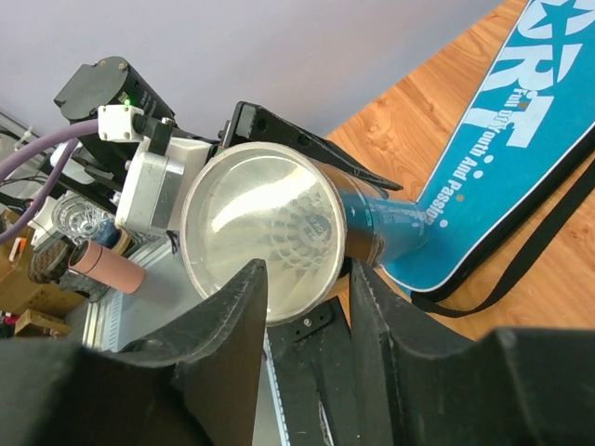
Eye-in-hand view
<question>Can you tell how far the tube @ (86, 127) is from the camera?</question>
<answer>Looks like 24.5 cm.</answer>
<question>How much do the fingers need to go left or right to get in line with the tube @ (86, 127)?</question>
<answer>Roughly 13.1 cm left.</answer>
